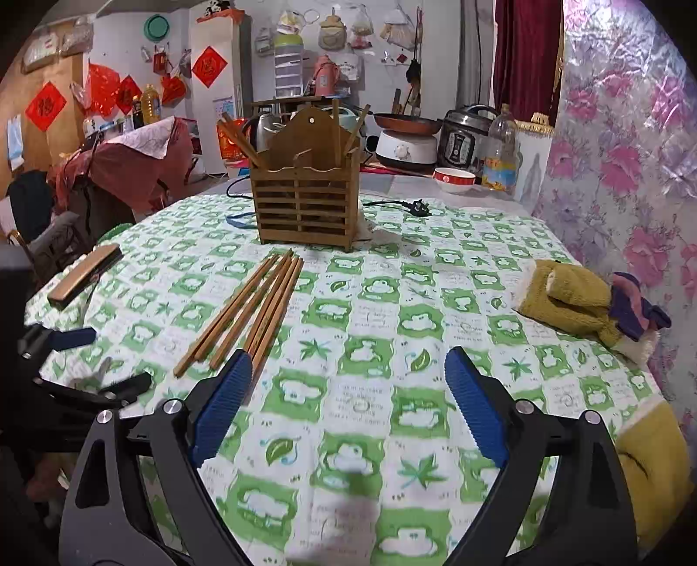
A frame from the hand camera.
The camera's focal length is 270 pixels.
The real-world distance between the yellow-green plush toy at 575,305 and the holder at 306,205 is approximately 14 inches.
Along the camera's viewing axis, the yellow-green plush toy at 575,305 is 8 inches out.
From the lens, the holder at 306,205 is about 14 inches away.
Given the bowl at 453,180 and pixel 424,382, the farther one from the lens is the bowl at 453,180.
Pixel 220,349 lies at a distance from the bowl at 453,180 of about 26 inches.
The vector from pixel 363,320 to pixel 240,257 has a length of 8 inches.
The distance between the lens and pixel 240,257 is 14 inches.
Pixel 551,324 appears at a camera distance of 9 inches.
